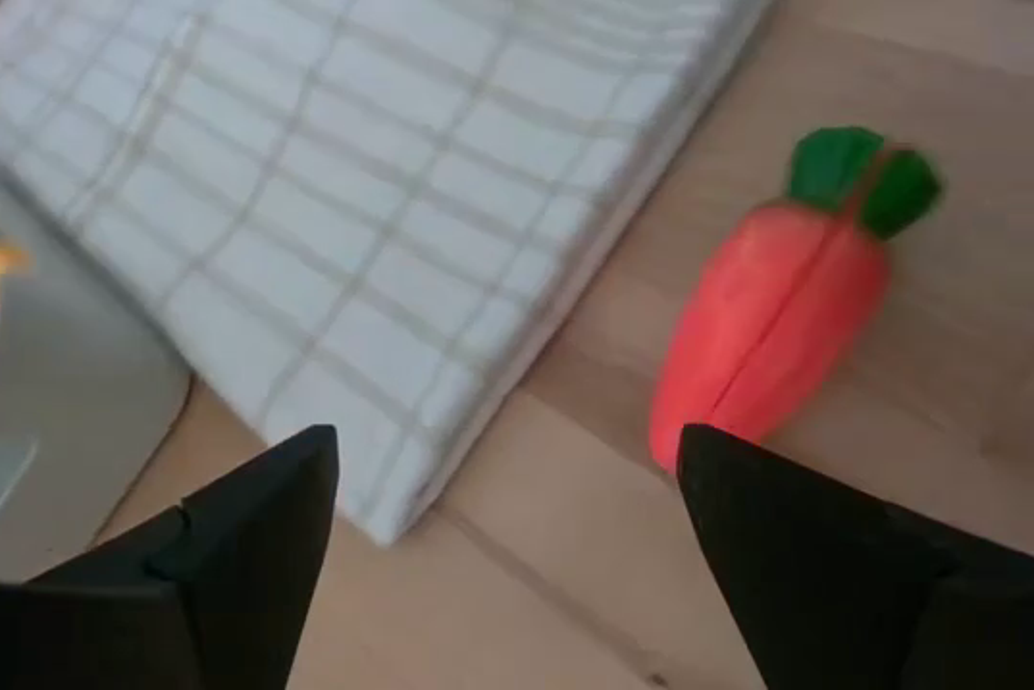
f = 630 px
Question: Could a parallel gripper set to 0.02 metres close around the carrot @ (784, 303)?
Answer: no

Question: Length of the carrot @ (784, 303) (longest side), in meters?
Answer: 0.089

